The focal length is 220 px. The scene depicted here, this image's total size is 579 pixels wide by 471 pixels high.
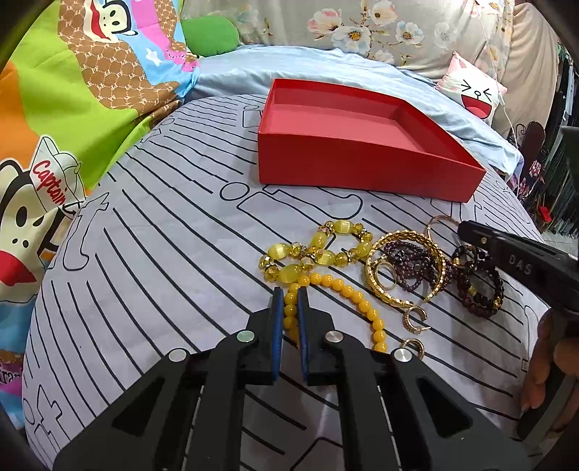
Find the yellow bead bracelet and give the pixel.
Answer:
(348, 291)

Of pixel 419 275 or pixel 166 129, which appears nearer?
pixel 419 275

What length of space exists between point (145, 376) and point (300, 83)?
0.397 meters

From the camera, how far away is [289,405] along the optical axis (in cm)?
8.9

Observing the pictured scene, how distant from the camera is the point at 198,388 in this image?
0.188 ft

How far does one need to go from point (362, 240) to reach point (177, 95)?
47.5cm

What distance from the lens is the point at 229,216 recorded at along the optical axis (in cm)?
16.5

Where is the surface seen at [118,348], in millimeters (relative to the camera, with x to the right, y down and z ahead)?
(-104, 69, 92)

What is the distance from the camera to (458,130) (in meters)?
0.461

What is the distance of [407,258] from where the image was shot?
5.60 inches

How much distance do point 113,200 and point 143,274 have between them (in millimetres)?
106

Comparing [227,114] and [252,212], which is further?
[227,114]

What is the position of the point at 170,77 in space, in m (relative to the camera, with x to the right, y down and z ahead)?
(-0.264, -0.350, 0.349)

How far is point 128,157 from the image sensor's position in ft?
0.715

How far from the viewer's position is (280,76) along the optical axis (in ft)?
1.364

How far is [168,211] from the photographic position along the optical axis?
16.4 cm

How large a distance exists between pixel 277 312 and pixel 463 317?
142mm
